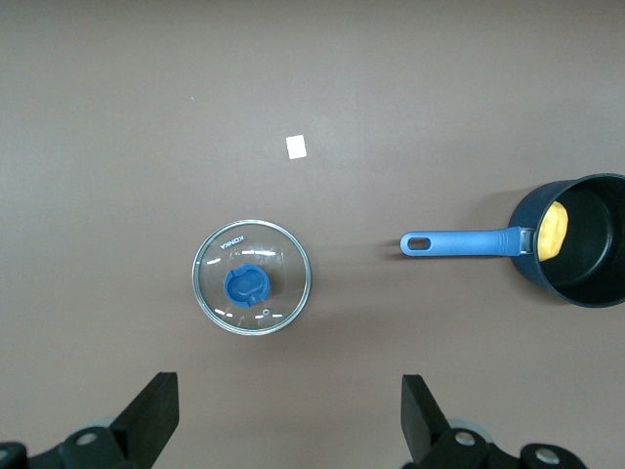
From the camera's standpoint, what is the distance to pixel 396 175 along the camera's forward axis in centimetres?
54.2

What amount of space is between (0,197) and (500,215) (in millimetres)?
724

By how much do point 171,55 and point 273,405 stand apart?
20.87 inches

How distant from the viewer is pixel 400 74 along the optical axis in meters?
0.53

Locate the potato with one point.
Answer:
[554,232]

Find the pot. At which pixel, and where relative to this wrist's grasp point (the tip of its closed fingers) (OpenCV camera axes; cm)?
(587,264), offset (40.4, -2.5, 38.0)

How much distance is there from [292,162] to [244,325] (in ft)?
0.82

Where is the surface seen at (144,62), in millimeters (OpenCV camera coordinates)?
(-240, -247, 525)

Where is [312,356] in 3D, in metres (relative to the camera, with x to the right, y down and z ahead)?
(-0.004, 0.176, 0.567)

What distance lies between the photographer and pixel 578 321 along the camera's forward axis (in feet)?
1.85

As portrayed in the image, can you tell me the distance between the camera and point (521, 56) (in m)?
0.53

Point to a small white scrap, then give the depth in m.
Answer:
[297,147], 0.538 m

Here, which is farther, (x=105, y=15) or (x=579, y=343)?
(x=579, y=343)

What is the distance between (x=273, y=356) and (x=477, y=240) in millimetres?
330

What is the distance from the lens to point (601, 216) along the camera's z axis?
538 mm

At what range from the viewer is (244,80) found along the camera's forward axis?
0.53 m

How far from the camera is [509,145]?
0.54 metres

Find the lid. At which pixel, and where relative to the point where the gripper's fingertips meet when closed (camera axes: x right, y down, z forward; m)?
[253,290], offset (-0.073, 0.007, 0.341)

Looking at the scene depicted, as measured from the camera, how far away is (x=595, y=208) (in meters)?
0.54
